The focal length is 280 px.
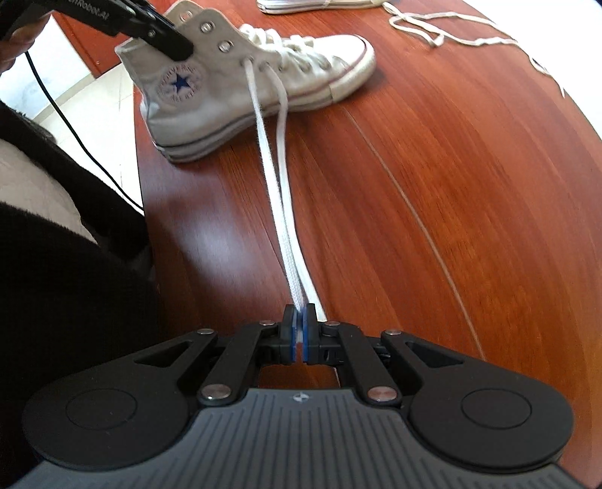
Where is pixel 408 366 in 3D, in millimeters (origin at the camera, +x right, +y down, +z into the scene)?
(30, 33, 67)

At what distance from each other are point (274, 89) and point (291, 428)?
24.5cm

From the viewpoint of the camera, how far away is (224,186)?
0.245m

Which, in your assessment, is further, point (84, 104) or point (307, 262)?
point (84, 104)

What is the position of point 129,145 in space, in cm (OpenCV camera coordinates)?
(-90.4, -52.9, 124.6)

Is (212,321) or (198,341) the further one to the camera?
(212,321)

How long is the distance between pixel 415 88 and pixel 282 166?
189 millimetres

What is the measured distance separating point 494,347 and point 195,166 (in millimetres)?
321

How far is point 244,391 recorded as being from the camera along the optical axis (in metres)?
0.058

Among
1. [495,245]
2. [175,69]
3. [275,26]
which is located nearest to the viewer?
[175,69]

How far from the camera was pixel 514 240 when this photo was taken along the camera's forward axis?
0.691 feet

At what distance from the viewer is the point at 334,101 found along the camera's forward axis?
0.262m

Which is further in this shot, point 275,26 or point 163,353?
point 275,26

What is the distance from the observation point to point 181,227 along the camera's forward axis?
23.7 cm

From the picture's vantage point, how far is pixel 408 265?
21.3 cm

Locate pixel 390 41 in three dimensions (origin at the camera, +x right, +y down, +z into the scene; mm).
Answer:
(130, -284, 303)

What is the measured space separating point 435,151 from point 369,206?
9.8 cm

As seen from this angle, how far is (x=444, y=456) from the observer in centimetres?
3.3

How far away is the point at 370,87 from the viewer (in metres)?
0.272

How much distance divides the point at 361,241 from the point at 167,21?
9.11 inches

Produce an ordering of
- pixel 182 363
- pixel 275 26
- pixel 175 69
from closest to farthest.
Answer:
1. pixel 182 363
2. pixel 175 69
3. pixel 275 26

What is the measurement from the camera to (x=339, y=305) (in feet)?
0.682

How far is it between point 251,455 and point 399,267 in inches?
7.78
